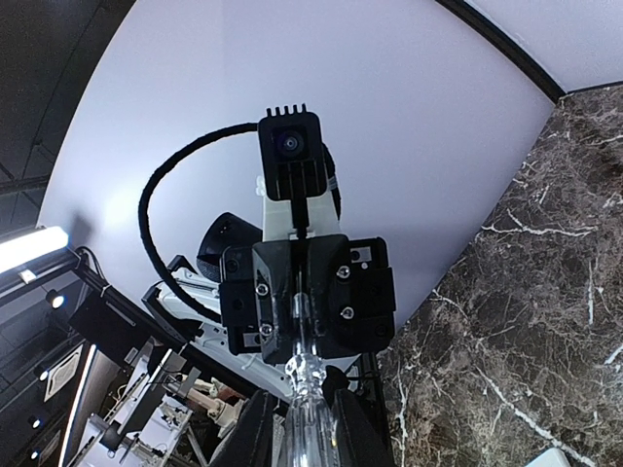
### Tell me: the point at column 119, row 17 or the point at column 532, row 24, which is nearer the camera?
point at column 532, row 24

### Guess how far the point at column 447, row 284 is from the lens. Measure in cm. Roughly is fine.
60

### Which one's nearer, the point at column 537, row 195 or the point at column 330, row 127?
point at column 537, row 195

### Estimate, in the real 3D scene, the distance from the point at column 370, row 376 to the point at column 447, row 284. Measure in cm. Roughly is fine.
24

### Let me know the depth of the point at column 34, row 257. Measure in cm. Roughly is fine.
57

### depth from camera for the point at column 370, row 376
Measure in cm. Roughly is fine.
63

